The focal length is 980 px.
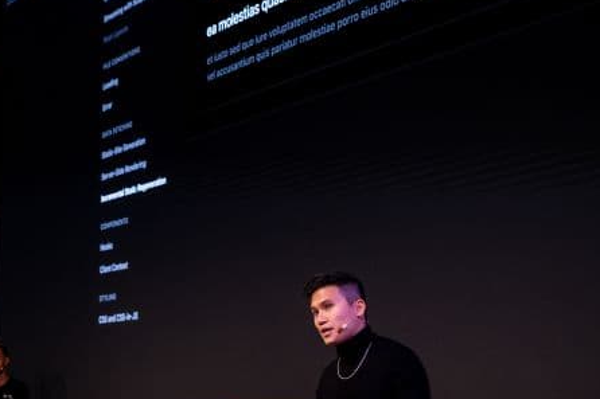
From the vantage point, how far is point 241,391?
4837 mm

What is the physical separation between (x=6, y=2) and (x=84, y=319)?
2840mm

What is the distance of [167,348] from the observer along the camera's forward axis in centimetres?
535

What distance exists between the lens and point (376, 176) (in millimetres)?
4261

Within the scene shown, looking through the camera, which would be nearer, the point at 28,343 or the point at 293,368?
the point at 293,368

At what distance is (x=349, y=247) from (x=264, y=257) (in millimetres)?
598

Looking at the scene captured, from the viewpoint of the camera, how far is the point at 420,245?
403 cm

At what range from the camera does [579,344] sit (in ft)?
11.2

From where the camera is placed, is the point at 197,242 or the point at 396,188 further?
the point at 197,242

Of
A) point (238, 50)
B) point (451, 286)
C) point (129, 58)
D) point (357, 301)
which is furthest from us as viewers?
point (129, 58)

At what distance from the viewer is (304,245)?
4.56 meters

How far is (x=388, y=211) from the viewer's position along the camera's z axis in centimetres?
418

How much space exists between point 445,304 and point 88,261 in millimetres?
2857

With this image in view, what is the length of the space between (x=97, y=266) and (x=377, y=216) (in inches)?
92.3

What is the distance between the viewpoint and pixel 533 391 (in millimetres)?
3546

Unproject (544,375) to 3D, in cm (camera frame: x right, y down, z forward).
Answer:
(87, 63, 352)

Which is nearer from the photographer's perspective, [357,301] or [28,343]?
[357,301]

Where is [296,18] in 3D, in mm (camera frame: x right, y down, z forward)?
(-16, -846, 4545)

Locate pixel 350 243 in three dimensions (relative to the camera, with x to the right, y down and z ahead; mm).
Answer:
(223, 197, 4333)

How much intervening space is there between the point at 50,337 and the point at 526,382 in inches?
148

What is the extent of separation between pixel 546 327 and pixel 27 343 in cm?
421

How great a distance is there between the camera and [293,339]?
15.0 ft

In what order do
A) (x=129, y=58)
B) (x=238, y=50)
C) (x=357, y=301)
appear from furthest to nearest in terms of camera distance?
1. (x=129, y=58)
2. (x=238, y=50)
3. (x=357, y=301)
